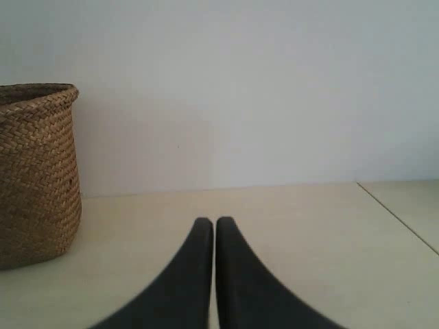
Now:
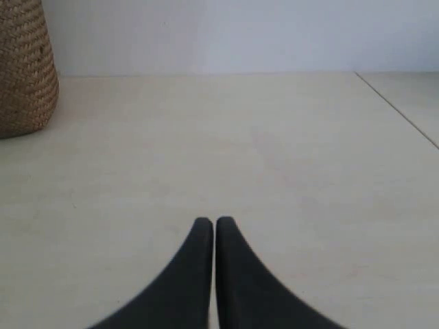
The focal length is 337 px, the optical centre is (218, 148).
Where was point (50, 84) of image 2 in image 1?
[75, 211]
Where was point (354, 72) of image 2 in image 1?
[357, 182]
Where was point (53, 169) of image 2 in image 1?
[72, 298]
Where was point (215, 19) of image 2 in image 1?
[223, 142]
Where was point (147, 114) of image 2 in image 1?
[162, 233]
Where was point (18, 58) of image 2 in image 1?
[50, 192]
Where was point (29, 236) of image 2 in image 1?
out of view
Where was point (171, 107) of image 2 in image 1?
[184, 225]
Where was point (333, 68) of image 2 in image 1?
[336, 179]
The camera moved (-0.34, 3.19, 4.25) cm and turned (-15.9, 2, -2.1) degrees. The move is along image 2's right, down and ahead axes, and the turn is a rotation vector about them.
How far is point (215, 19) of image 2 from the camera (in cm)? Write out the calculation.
Same point in image 1: (223, 142)
Lens distortion: small
With the camera's turn undone = (223, 142) rotated by (15.9, -2, 2.1) degrees = (213, 45)
Shift in y = 45 − 19 = 26 px
Pixels from centre = 45 − 148 = -103 px
Depth = (focal length × move down − pixels from centre × move ahead) / shift = (337 × 3.19 − (-103) × 4.25) / 26 = (1075.03 − (-437.75)) / 26 = 1512.78 / 26 = 58.2 cm
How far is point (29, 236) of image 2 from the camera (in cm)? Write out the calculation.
Same point in image 1: out of view, so can't triangulate
Depth ≈ 33.2 cm
